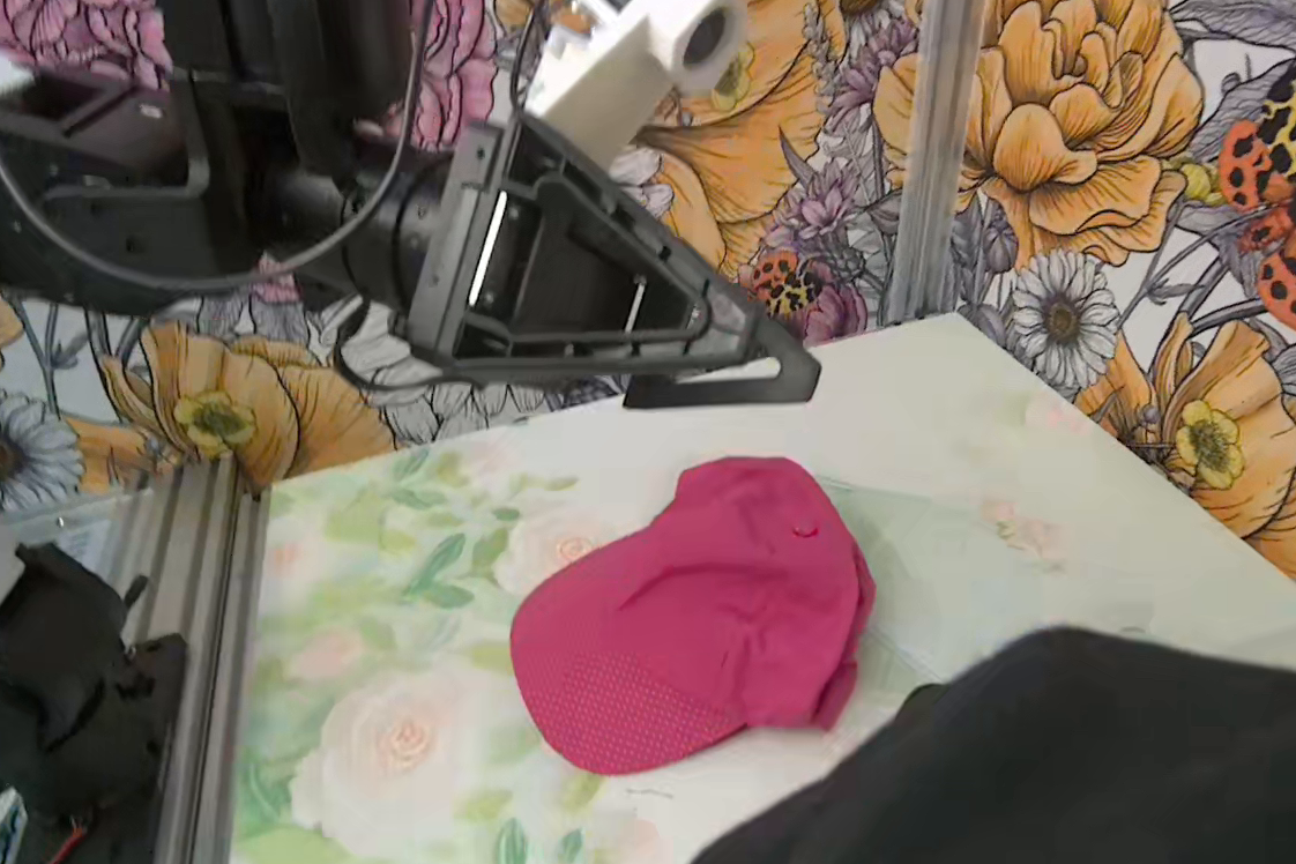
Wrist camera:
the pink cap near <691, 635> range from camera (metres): 0.466
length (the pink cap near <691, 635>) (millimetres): 227
